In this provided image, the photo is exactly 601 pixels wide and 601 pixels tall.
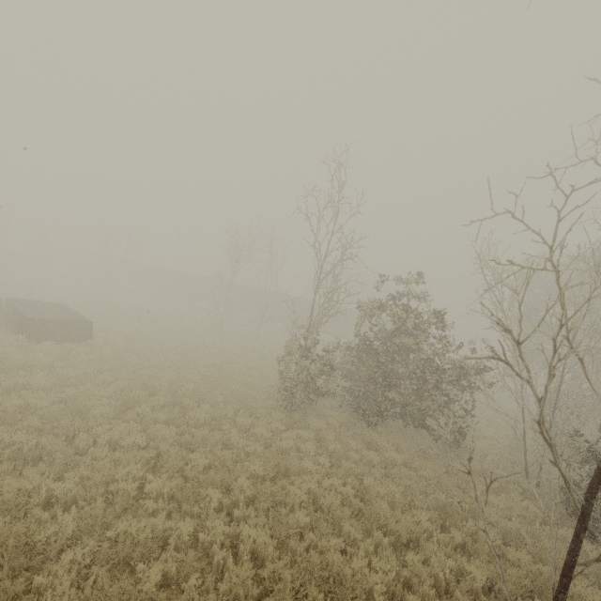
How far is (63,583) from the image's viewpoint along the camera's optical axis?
407 cm

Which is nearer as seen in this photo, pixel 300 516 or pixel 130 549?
pixel 130 549

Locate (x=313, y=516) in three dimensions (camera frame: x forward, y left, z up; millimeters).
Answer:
(6949, -293, -5006)

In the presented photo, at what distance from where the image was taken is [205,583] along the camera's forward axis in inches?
199

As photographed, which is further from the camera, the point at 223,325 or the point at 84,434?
the point at 223,325

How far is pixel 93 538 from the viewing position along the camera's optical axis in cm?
524

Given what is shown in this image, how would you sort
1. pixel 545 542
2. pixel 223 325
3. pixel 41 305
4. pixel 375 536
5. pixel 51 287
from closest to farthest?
1. pixel 375 536
2. pixel 545 542
3. pixel 41 305
4. pixel 223 325
5. pixel 51 287

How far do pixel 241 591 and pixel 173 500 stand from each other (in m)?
2.71

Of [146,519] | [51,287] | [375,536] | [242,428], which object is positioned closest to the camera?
[146,519]

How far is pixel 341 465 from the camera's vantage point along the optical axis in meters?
9.63

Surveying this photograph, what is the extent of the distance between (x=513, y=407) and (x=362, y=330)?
53.1ft

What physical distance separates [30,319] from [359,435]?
53.7 ft

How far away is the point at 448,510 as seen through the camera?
26.0ft

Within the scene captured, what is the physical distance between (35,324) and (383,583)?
17.7 meters

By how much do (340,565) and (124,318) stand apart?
25.2m

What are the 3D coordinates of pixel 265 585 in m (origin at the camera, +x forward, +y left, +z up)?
(4.97, 0.58, -4.72)

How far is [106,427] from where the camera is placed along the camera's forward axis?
8.56m

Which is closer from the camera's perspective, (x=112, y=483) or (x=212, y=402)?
(x=112, y=483)

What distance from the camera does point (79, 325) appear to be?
16.2 meters

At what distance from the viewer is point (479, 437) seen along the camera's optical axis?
15.0 meters

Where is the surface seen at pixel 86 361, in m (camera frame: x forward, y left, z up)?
(13.59, 9.66, -2.74)
